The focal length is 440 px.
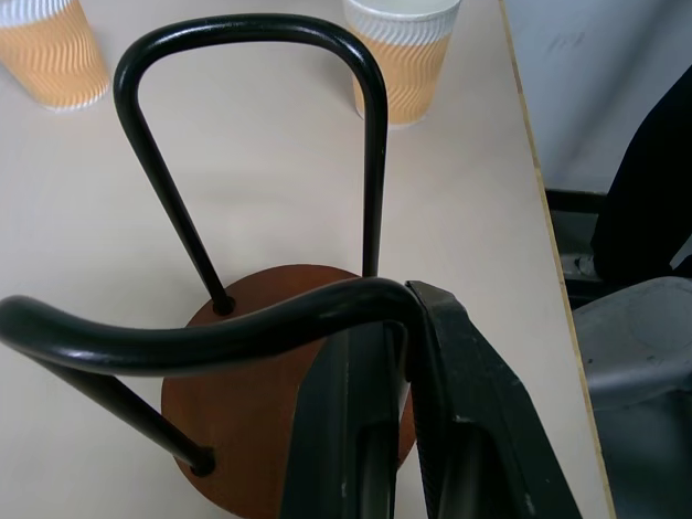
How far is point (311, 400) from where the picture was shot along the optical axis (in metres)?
0.064

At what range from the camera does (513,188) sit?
0.275 metres

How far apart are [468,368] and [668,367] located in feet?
1.250

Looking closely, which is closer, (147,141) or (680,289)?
(147,141)

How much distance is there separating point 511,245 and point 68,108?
325 millimetres

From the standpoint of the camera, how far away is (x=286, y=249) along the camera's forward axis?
24.9 centimetres

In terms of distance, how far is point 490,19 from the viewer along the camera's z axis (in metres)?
0.370

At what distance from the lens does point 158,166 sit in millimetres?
120

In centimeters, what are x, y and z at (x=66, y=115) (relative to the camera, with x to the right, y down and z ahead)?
(-20.5, -10.6, 31.8)

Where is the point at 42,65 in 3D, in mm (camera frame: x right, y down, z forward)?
(-202, -129, 287)

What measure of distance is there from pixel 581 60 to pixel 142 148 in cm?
89.6

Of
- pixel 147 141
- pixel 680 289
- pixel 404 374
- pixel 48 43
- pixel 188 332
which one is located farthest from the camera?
pixel 680 289

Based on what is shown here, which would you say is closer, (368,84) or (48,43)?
(368,84)

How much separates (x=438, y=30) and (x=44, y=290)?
265 mm

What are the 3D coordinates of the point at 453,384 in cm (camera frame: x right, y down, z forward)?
(1.6, 1.8, 6.3)

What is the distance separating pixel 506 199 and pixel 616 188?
2.138ft

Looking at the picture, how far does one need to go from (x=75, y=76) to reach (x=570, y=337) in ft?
1.177

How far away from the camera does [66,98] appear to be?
313 mm

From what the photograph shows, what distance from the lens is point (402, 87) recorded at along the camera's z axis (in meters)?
0.274

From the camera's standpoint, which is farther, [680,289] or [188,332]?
[680,289]

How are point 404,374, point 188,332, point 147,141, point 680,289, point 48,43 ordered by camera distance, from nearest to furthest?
1. point 188,332
2. point 404,374
3. point 147,141
4. point 48,43
5. point 680,289

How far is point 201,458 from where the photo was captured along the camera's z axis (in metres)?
0.121

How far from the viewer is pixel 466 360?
68 millimetres
